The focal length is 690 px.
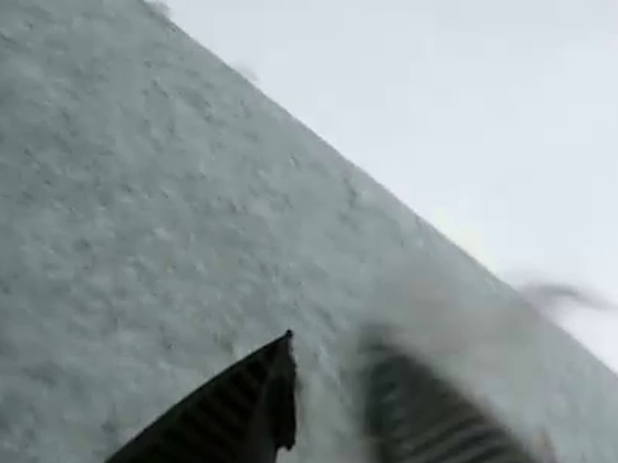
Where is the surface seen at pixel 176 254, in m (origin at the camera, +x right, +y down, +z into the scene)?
(-0.054, 0.009, 0.281)

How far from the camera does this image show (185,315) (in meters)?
0.26

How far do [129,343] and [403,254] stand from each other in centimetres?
22.0

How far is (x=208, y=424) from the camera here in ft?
0.35

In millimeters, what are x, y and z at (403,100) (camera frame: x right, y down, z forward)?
(59, -82, 429)

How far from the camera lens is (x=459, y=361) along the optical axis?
0.38m

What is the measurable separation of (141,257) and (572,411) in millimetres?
315

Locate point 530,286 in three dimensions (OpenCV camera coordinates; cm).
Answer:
(16.7, 4.1, 51.2)

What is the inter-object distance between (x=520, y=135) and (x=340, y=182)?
12.1 centimetres

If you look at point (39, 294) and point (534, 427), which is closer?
point (39, 294)

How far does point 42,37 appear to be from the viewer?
0.32m

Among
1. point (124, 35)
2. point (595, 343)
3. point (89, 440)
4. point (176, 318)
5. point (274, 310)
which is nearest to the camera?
point (89, 440)

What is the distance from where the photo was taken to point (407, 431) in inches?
3.96

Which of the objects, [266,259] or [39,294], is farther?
[266,259]

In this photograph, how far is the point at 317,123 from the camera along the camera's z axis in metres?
0.44

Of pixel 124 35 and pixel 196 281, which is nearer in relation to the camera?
pixel 196 281

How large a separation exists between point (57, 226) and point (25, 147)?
0.123 feet

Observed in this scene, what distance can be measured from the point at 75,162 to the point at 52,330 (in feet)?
0.27

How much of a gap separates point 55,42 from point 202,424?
26.1 cm

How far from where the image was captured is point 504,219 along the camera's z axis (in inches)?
18.82

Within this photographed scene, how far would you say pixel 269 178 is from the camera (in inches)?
14.57

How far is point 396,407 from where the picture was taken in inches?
4.16

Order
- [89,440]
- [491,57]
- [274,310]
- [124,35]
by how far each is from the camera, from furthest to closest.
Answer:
1. [491,57]
2. [124,35]
3. [274,310]
4. [89,440]
